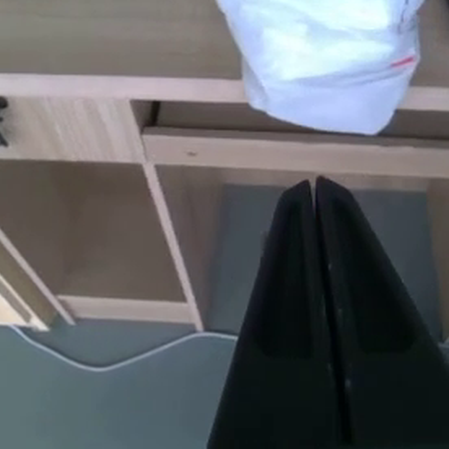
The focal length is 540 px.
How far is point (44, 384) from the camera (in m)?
1.106
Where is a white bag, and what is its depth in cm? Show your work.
Location: (327, 39)
Edges: (230, 26), (417, 26)
Size in pixels = 417 − 230 = 187 px
Real size ≈ 16.1 cm
Distance from the camera = focal length × real size ÷ size in pixels = 540 × 16.1 ÷ 187 = 46.5 cm
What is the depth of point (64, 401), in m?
1.085
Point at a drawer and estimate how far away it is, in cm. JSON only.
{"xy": [62, 129], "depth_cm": 61.4}
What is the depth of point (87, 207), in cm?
117.9
